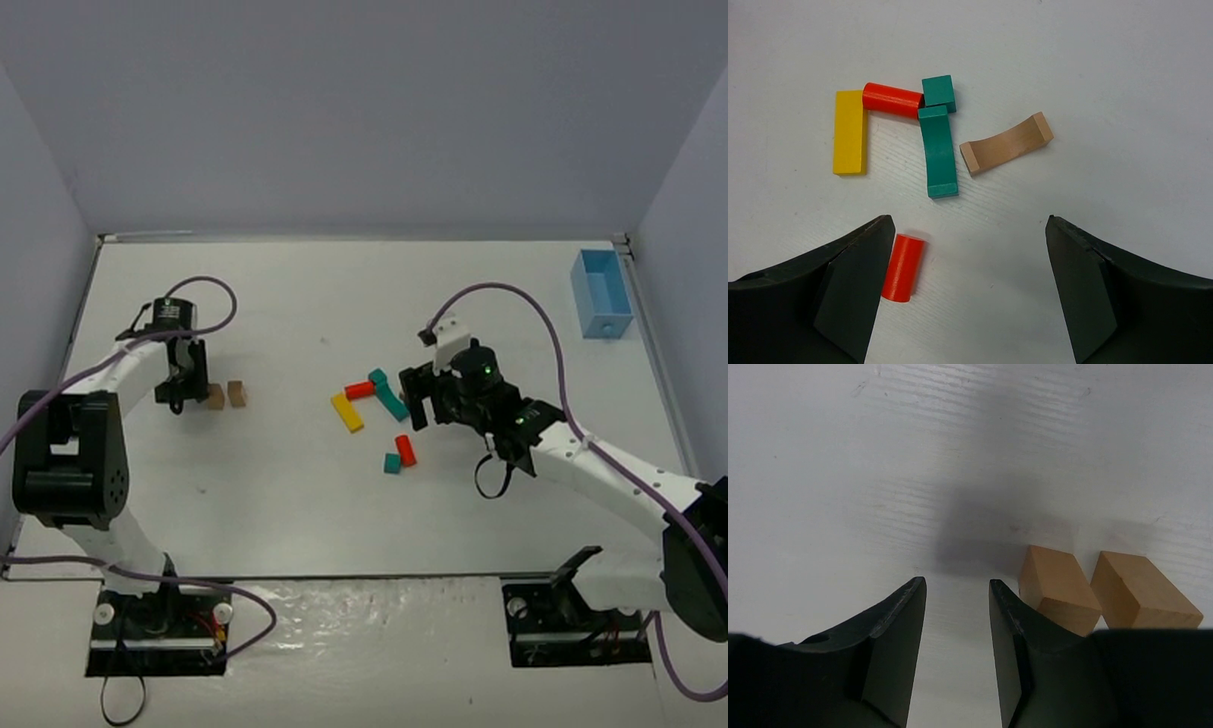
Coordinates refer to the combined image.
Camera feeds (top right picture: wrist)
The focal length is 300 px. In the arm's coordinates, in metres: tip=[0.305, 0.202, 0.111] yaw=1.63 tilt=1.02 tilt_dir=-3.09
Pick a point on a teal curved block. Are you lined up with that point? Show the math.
Teal curved block: at (938, 152)
Spot straight below the gripper: (969, 225)
Offset right in the image ≈ -0.026 m
Offset up in the image ≈ 0.062 m
Image right, in the arm's axes = (cos(yaw), sin(yaw)) = (cos(1.63), sin(1.63)) = (-0.059, 0.998)
Image up, in the arm's axes = (-sin(yaw), cos(yaw)) = (-0.998, -0.059)
Move = offset right * image right + offset up * image up = -0.026 * (-0.059, 0.998) + 0.062 * (-0.998, -0.059) = (-0.060, -0.030) m
New position = tip + move = (0.305, 0.202) + (-0.060, -0.030) = (0.245, 0.172) m
Distance to move = sqrt((-0.060)^2 + (-0.030)^2) = 0.067 m
Lined up (within 0.02 m)? 0.067 >= 0.02, so no
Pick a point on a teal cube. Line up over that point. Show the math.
Teal cube: at (938, 92)
Spot straight below the gripper: (969, 225)
Offset right in the image ≈ -0.026 m
Offset up in the image ≈ 0.110 m
Image right, in the arm's axes = (cos(yaw), sin(yaw)) = (cos(1.63), sin(1.63)) = (-0.059, 0.998)
Image up, in the arm's axes = (-sin(yaw), cos(yaw)) = (-0.998, -0.059)
Move = offset right * image right + offset up * image up = -0.026 * (-0.059, 0.998) + 0.110 * (-0.998, -0.059) = (-0.108, -0.032) m
New position = tip + move = (0.305, 0.202) + (-0.108, -0.032) = (0.197, 0.170) m
Distance to move = sqrt((-0.108)^2 + (-0.032)^2) = 0.113 m
Lined up before the move (within 0.02 m)? 0.113 >= 0.02, so no
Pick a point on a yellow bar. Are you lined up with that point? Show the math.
Yellow bar: at (849, 143)
Spot straight below the gripper: (969, 225)
Offset right in the image ≈ -0.103 m
Offset up in the image ≈ 0.070 m
Image right, in the arm's axes = (cos(yaw), sin(yaw)) = (cos(1.63), sin(1.63)) = (-0.059, 0.998)
Image up, in the arm's axes = (-sin(yaw), cos(yaw)) = (-0.998, -0.059)
Move = offset right * image right + offset up * image up = -0.103 * (-0.059, 0.998) + 0.070 * (-0.998, -0.059) = (-0.064, -0.107) m
New position = tip + move = (0.305, 0.202) + (-0.064, -0.107) = (0.241, 0.095) m
Distance to move = sqrt((-0.064)^2 + (-0.107)^2) = 0.125 m
Lined up (within 0.02 m)? 0.125 >= 0.02, so no
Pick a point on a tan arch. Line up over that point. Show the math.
Tan arch: at (1007, 143)
Spot straight below the gripper: (969, 225)
Offset right in the image ≈ 0.033 m
Offset up in the image ≈ 0.069 m
Image right, in the arm's axes = (cos(yaw), sin(yaw)) = (cos(1.63), sin(1.63)) = (-0.059, 0.998)
Image up, in the arm's axes = (-sin(yaw), cos(yaw)) = (-0.998, -0.059)
Move = offset right * image right + offset up * image up = 0.033 * (-0.059, 0.998) + 0.069 * (-0.998, -0.059) = (-0.071, 0.029) m
New position = tip + move = (0.305, 0.202) + (-0.071, 0.029) = (0.234, 0.231) m
Distance to move = sqrt((-0.071)^2 + 0.029^2) = 0.077 m
Lined up before the move (within 0.02 m)? 0.077 >= 0.02, so no
